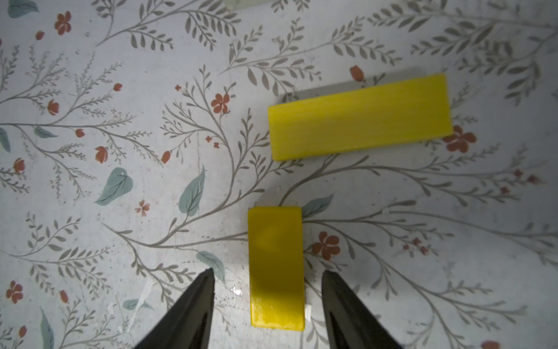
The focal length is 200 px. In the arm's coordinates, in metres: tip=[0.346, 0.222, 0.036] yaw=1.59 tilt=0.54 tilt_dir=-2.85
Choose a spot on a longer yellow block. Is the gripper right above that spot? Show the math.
Longer yellow block: at (359, 118)
Going straight down, the gripper lands at: (274, 273)
Offset right in the picture ≈ 0.043 m
Offset up in the picture ≈ 0.076 m
Picture right, in the arm's axes = (cos(yaw), sin(yaw)) = (cos(1.59), sin(1.59)) = (-0.019, 1.000)
Picture up, in the arm's axes = (-sin(yaw), cos(yaw)) = (-1.000, -0.019)
Move = offset right · picture right + offset up · picture up = 0.043 · (-0.019, 1.000) + 0.076 · (-1.000, -0.019) = (-0.077, 0.042) m
Target = tip + move = (0.346, 0.222) + (-0.077, 0.042) = (0.269, 0.264) m
Length of the move = √((-0.077)² + 0.042²) = 0.088 m
Lined up (within 0.02 m)? 0.088 ≥ 0.02, so no
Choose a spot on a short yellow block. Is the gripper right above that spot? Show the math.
Short yellow block: at (276, 265)
Going straight down, the gripper lands at: (274, 273)
Offset right in the picture ≈ 0.001 m
Offset up in the picture ≈ 0.004 m
Picture right, in the arm's axes = (cos(yaw), sin(yaw)) = (cos(1.59), sin(1.59)) = (-0.019, 1.000)
Picture up, in the arm's axes = (-sin(yaw), cos(yaw)) = (-1.000, -0.019)
Move = offset right · picture right + offset up · picture up = 0.001 · (-0.019, 1.000) + 0.004 · (-1.000, -0.019) = (-0.004, 0.001) m
Target = tip + move = (0.346, 0.222) + (-0.004, 0.001) = (0.342, 0.223) m
Length of the move = √((-0.004)² + 0.001²) = 0.004 m
Lined up (within 0.02 m)? 0.004 < 0.02, so yes
